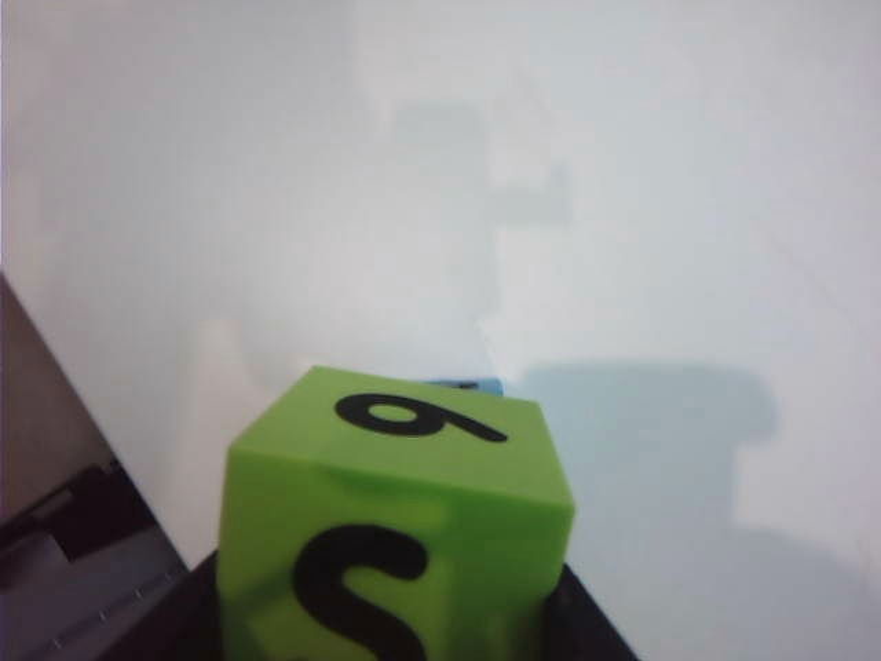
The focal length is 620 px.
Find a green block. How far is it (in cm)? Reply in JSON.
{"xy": [395, 523], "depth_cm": 9.5}
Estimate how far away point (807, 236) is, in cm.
22.2
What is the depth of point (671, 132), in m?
0.226
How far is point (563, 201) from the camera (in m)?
0.228
